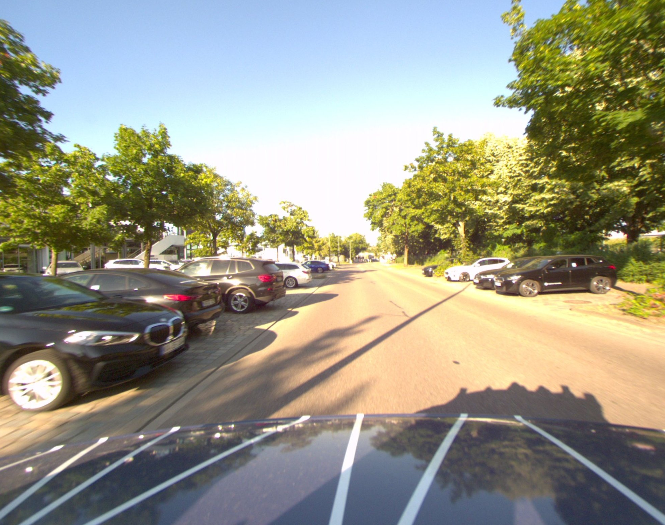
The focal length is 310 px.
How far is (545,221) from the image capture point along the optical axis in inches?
718

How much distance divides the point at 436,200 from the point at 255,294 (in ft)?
58.8

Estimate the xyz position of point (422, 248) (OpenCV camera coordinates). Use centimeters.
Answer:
(1656, -246, 5418)

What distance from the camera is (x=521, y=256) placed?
888 inches

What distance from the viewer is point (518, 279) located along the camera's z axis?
1093 cm

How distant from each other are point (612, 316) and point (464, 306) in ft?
12.7

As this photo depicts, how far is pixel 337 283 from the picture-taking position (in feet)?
69.0

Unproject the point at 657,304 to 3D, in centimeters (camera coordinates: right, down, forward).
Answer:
(791, 102, 671)

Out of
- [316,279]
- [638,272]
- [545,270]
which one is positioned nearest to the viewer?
[545,270]

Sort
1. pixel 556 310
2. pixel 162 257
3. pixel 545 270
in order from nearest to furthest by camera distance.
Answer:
pixel 556 310, pixel 545 270, pixel 162 257

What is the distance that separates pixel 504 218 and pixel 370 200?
2577 centimetres

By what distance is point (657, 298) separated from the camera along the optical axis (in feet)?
22.0

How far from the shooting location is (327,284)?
798 inches

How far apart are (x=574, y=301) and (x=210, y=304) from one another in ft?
38.0

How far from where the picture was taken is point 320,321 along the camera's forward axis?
8577mm

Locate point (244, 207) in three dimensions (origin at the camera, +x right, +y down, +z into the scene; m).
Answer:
(-7.02, -4.50, 25.94)

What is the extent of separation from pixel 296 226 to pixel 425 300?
16.2m

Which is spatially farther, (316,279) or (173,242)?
(173,242)

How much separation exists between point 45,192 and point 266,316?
14.5 m

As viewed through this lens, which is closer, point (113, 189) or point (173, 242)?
point (113, 189)

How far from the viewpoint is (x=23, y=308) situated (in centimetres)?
501

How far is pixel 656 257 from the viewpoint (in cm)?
1174

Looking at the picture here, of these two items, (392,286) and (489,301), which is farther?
(392,286)
